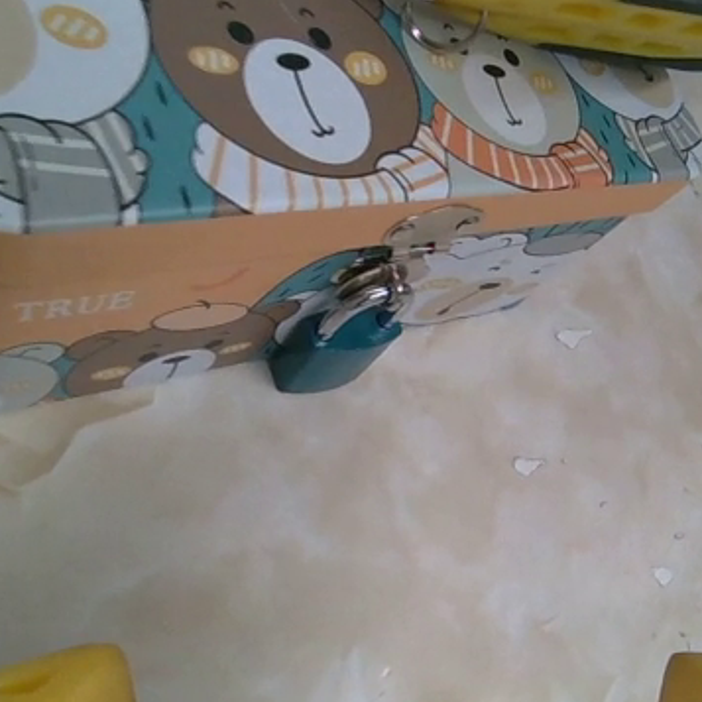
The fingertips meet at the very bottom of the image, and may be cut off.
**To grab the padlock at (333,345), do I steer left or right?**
left

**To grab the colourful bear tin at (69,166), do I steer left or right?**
left

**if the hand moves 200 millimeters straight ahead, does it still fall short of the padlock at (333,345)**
no

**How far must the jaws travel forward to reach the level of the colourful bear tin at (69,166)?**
approx. 3.9 centimeters

